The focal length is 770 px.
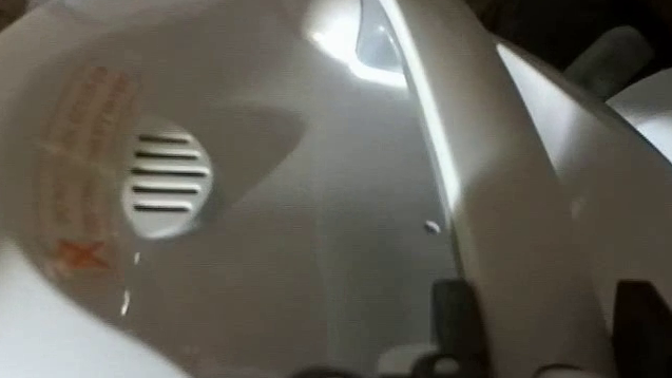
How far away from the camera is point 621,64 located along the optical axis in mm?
570

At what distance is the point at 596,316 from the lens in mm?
157

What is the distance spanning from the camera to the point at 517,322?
152mm

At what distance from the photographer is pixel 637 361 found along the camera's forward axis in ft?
0.467

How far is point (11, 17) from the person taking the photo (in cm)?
52.0

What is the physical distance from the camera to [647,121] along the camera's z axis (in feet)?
1.854
